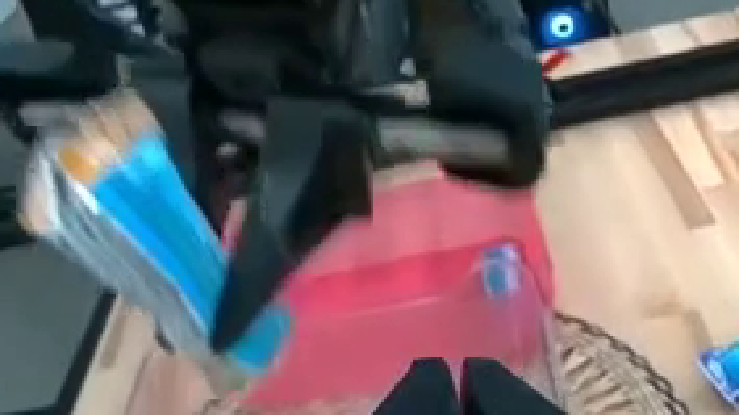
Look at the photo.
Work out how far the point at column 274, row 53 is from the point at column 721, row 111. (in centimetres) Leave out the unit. 65.7
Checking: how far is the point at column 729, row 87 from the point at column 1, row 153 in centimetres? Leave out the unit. 311.5
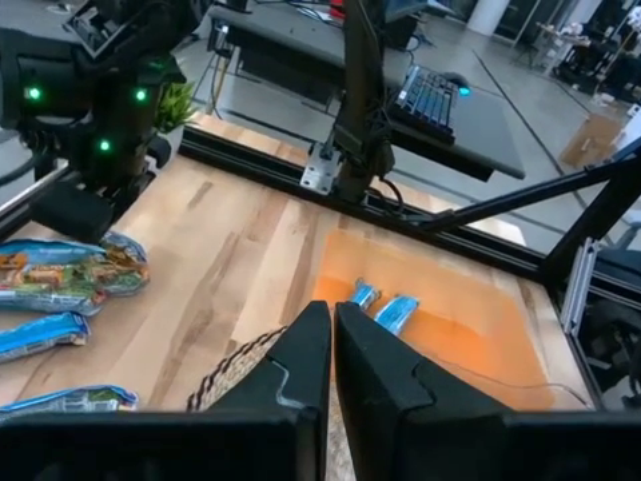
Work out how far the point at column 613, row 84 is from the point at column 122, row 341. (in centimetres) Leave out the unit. 614.7
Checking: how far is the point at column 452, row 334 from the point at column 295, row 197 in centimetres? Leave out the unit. 31.6
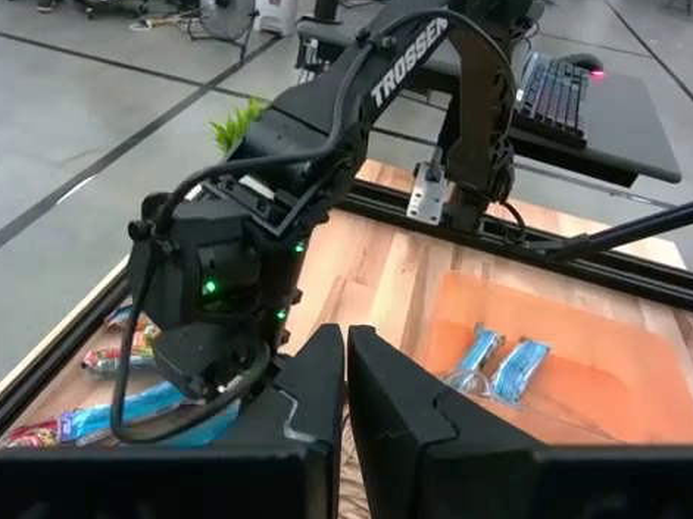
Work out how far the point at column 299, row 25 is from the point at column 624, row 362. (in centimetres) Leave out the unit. 84.8
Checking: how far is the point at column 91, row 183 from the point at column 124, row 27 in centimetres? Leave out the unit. 209.9
